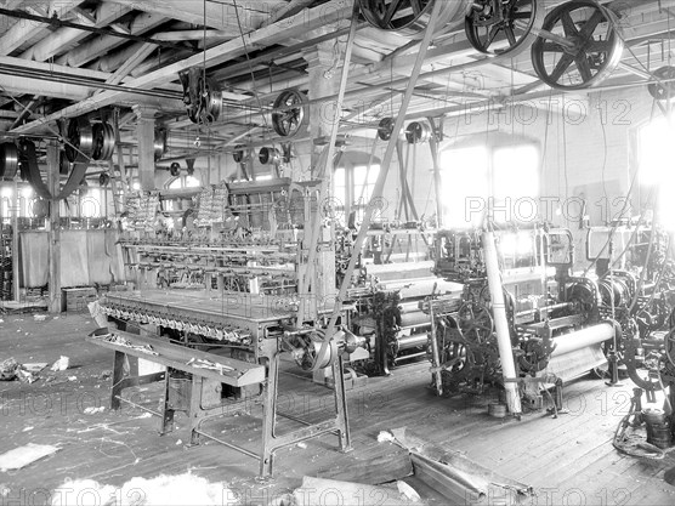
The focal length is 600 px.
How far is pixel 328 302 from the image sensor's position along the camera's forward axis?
3.95m

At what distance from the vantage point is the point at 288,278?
395 cm

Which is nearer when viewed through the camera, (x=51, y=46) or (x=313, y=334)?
(x=313, y=334)

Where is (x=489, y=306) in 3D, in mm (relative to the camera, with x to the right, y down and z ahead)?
(1320, 463, 5219)

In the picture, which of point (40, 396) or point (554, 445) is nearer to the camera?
point (554, 445)

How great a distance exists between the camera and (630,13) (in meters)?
5.77

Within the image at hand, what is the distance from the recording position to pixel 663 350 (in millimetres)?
4298

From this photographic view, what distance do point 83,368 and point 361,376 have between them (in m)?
3.15

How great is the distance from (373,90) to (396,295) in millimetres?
2251

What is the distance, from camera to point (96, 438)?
4.47 m

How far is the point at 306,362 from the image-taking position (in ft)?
12.2

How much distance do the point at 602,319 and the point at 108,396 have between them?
484 centimetres

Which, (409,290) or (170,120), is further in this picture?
(170,120)

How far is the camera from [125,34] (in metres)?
6.23

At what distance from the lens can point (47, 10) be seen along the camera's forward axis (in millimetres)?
5818

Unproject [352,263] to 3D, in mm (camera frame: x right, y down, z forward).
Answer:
(77, 55, 3033)

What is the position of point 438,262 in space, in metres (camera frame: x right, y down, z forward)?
(0.96, 0.09, 5.70)

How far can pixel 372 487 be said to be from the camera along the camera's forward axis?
11.6 feet

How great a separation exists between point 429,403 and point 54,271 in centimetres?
865

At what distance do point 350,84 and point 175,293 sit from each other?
408 cm

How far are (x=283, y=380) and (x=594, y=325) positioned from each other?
3173 millimetres

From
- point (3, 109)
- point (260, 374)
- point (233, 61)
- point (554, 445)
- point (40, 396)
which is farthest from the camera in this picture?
point (3, 109)

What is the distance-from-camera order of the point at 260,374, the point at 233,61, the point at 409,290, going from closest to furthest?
1. the point at 260,374
2. the point at 409,290
3. the point at 233,61
